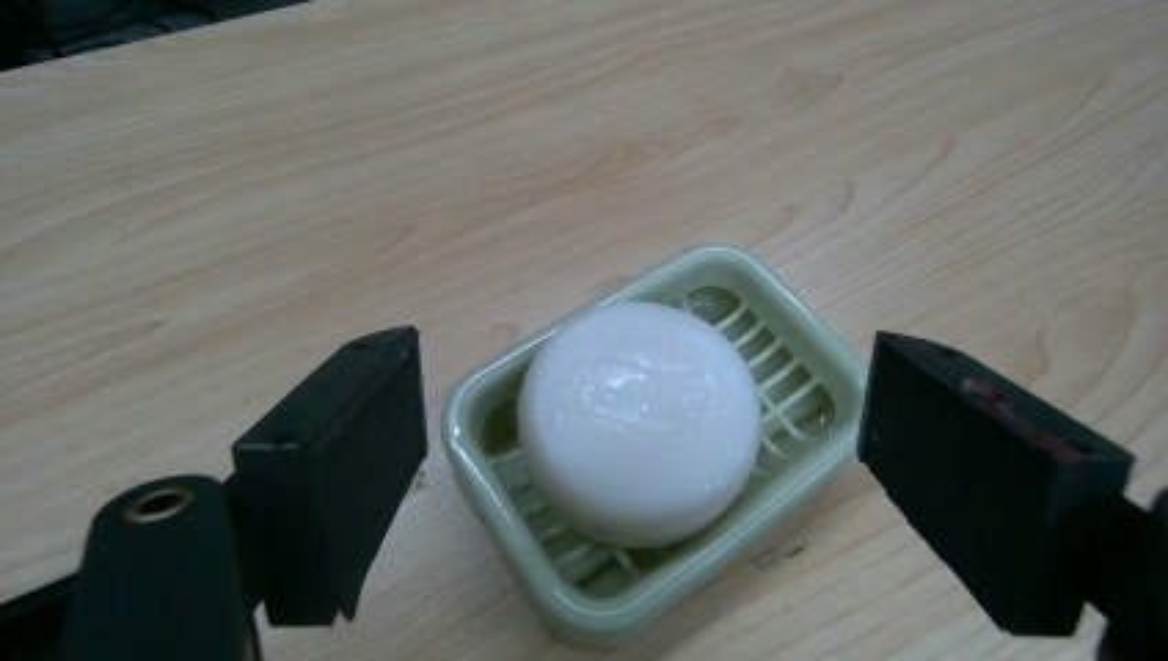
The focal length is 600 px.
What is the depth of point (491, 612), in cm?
17.5
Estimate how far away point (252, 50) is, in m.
0.299
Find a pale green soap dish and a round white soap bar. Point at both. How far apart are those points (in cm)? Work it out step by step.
Pale green soap dish: at (599, 585), depth ~ 15.7 cm
Round white soap bar: at (637, 397), depth ~ 15.4 cm
Gap in the image plane ~ 5.1 cm
Depth gap = 15.7 - 15.4 = 0.3 cm
Straight-line distance = sqrt(gap in the image plane**2 + depth gap**2) = sqrt(5.1**2 + 0.3**2) = 5.1 cm
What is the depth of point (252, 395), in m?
0.206
